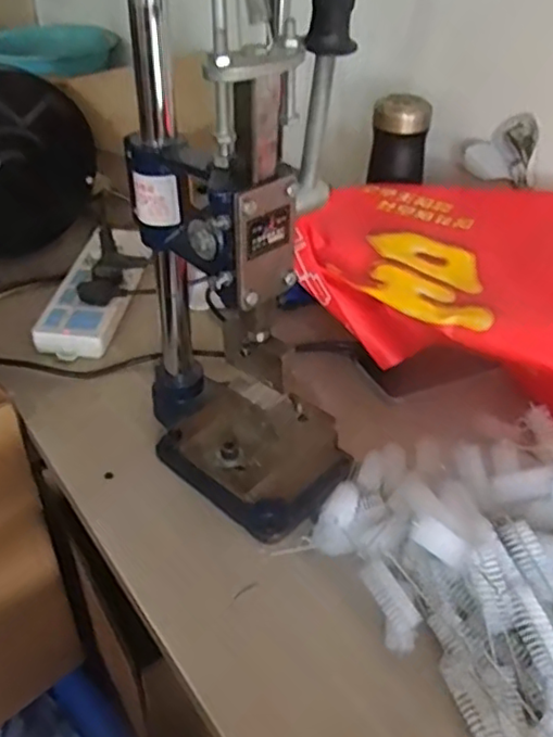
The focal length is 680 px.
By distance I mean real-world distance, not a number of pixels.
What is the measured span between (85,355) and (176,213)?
0.900ft

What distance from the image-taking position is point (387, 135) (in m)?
0.821

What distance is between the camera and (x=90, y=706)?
1092 millimetres

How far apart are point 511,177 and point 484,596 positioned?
54.9 centimetres

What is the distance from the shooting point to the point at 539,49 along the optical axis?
2.522 ft

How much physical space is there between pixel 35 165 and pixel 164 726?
826 millimetres

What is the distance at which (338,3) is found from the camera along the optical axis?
40.6cm

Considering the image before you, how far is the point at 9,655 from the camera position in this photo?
0.775 m

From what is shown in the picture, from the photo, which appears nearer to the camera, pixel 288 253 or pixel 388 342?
pixel 288 253

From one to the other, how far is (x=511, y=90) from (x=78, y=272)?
1.861 ft

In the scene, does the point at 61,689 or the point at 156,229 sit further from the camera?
the point at 61,689

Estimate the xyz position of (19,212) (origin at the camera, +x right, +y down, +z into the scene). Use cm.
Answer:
(-33.0, -20.1, 84.6)

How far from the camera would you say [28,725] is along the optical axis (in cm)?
107.6

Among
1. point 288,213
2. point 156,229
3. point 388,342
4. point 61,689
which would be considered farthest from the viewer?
point 61,689

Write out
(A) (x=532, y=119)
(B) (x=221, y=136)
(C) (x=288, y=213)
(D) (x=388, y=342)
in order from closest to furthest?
(B) (x=221, y=136) → (C) (x=288, y=213) → (D) (x=388, y=342) → (A) (x=532, y=119)

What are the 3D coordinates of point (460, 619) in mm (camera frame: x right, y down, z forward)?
(122, 166, 471)

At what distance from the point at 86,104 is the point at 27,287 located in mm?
437

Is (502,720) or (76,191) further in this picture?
(76,191)

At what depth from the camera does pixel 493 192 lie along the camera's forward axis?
2.607 feet

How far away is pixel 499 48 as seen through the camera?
79.0 centimetres

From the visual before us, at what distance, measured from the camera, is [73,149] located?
849 mm

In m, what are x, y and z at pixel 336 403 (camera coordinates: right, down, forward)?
(0.063, 0.035, 0.725)

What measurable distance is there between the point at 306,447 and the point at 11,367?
33.8 centimetres
